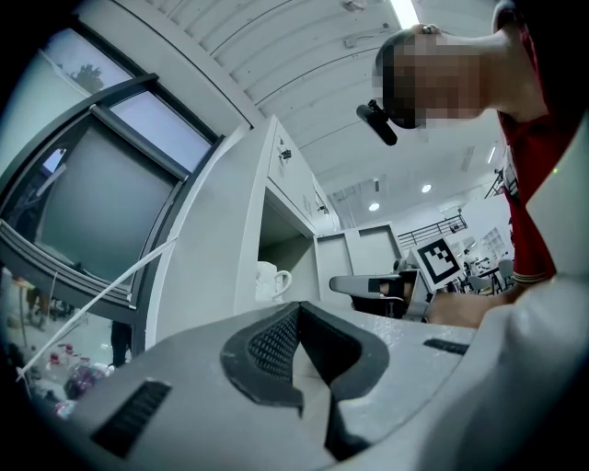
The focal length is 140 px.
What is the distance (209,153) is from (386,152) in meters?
2.222

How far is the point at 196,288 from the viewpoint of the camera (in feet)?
0.648

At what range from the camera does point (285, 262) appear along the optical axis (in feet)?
1.618

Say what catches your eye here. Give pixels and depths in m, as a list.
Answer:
- white mug (271,279): 0.312 m

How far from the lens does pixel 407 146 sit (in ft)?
4.922

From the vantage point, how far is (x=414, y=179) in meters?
3.285

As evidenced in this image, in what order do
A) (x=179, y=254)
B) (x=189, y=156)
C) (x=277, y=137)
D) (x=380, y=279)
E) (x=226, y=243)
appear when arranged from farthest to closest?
1. (x=189, y=156)
2. (x=277, y=137)
3. (x=179, y=254)
4. (x=226, y=243)
5. (x=380, y=279)

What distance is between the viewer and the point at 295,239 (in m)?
0.513

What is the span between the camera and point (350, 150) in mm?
1712

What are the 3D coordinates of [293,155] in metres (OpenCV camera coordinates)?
(-0.009, -0.314, 0.518)

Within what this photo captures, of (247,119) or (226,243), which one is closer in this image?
(226,243)

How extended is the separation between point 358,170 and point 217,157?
186.0 cm

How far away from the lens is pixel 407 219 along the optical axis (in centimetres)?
438.0

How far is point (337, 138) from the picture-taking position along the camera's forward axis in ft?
5.172

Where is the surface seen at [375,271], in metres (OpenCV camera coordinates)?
(0.229, 0.109, 0.357)

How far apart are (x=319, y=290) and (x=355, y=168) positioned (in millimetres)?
2046

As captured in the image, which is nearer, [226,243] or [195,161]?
[226,243]

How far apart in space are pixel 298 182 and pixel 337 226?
576mm
